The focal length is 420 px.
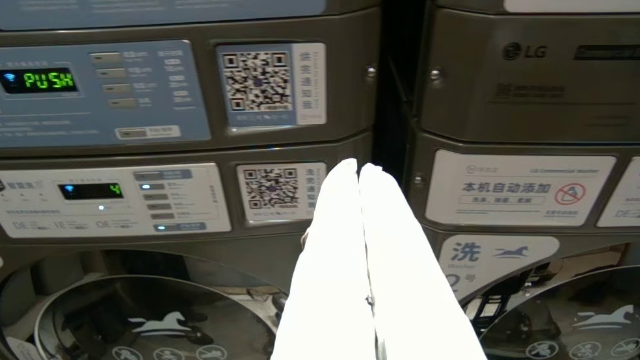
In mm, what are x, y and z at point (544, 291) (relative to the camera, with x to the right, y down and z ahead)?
(334, 167, 623)

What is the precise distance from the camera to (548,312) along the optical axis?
0.67 metres

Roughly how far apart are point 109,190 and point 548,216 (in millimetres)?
520

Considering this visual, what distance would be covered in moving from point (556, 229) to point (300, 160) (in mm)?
334

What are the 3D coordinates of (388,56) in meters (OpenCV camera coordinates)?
(0.073, -0.132, 0.464)

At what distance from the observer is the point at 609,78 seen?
405 mm

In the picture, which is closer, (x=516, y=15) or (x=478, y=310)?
(x=516, y=15)

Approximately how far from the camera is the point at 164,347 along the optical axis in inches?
28.05

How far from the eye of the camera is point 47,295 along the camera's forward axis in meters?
0.63

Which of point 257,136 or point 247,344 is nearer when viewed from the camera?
point 257,136

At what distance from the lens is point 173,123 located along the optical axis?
1.414 feet

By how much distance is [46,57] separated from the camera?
0.39 meters

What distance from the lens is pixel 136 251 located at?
0.57 meters

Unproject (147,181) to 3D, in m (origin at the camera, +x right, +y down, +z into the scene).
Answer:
(-0.193, 0.002, 0.474)

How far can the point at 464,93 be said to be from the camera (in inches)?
16.76

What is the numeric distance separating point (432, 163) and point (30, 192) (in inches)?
18.16

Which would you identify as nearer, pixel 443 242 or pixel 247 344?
pixel 443 242

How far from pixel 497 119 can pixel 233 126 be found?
0.27 m

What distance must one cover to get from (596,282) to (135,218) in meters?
0.65

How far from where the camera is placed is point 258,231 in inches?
21.06

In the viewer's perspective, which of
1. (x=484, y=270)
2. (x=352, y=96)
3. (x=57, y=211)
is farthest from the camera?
(x=484, y=270)

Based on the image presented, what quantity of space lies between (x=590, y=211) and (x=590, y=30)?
0.23 m

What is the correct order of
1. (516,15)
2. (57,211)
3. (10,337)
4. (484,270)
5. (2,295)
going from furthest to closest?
(10,337), (2,295), (484,270), (57,211), (516,15)
